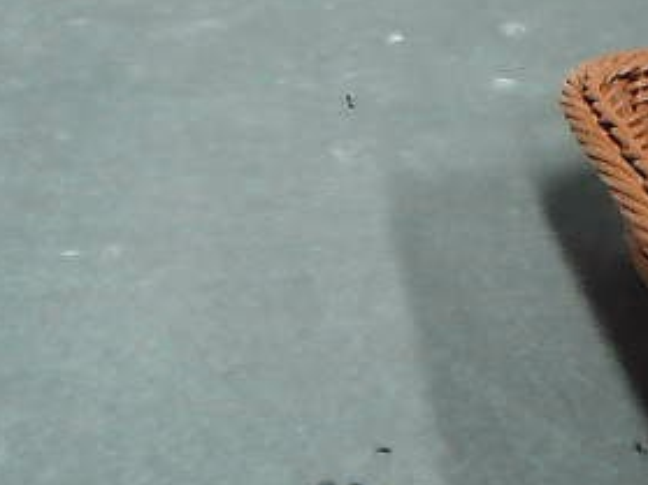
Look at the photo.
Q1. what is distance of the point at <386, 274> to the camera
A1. 15.1 inches

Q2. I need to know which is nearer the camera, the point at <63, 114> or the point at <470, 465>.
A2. the point at <470, 465>

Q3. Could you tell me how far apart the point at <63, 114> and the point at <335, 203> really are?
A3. 6.4 inches

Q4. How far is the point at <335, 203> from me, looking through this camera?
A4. 16.9 inches

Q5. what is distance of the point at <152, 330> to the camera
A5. 14.2 inches

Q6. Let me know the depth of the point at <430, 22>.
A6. 23.4 inches

